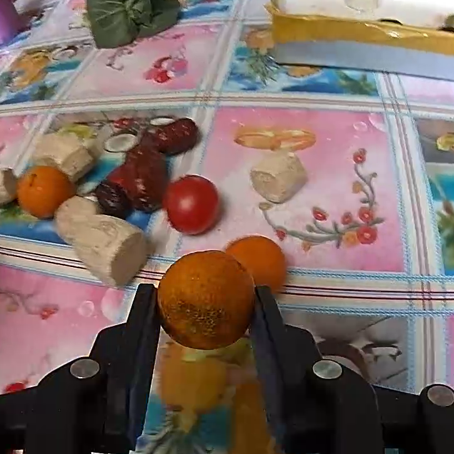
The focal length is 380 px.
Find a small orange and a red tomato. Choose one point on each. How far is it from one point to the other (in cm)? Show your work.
Small orange: pixel (44, 188), depth ≈ 22.6 cm
Red tomato: pixel (190, 199), depth ≈ 20.0 cm
Offset in the image plane ≈ 9.2 cm
Depth offset = 22.6 - 20.0 = 2.6 cm
Straight-line distance = √(offset in the image plane² + depth offset²) = √(9.2² + 2.6²) = 9.6 cm
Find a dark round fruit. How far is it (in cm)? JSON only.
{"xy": [113, 199], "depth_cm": 22.0}
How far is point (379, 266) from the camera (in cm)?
18.0
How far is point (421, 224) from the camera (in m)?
0.189
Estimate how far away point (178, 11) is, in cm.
40.8
